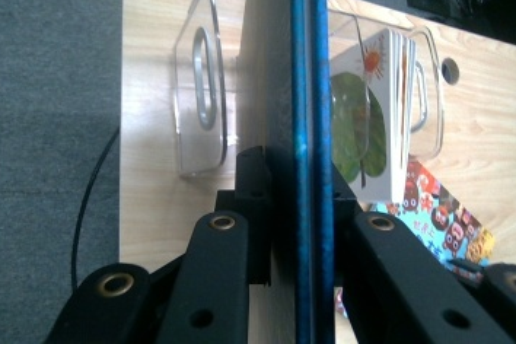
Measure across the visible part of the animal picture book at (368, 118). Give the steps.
True size ≈ 16.7 cm
Endpoints: (363, 200), (375, 34)
Size in pixels = √((375 - 363)² + (200 - 34)²) = 166 px
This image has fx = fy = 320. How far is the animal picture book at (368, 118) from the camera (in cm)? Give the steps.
Depth = focal length × true size / size in pixels = 320 × 16.7 / 166 = 32.2 cm
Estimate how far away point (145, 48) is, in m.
0.350
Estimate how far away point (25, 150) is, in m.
0.833
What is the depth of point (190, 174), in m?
0.349
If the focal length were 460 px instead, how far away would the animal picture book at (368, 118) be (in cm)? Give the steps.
Depth = focal length × true size / size in pixels = 460 × 16.7 / 166 = 46.3 cm
